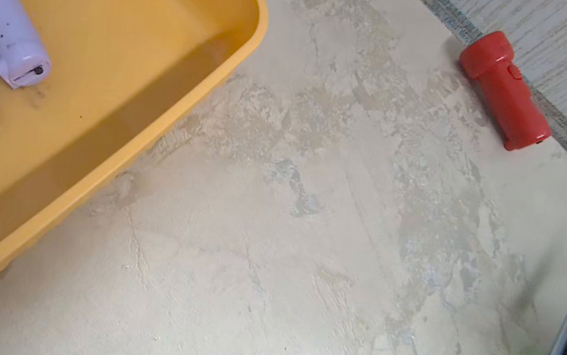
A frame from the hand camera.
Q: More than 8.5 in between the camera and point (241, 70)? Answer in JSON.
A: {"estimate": true}
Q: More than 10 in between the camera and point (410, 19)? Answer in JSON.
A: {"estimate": true}
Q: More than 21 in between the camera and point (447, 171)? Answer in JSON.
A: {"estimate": false}
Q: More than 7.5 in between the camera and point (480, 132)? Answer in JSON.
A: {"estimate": true}
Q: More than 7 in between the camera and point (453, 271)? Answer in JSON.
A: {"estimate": true}
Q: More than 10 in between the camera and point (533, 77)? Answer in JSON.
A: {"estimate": true}
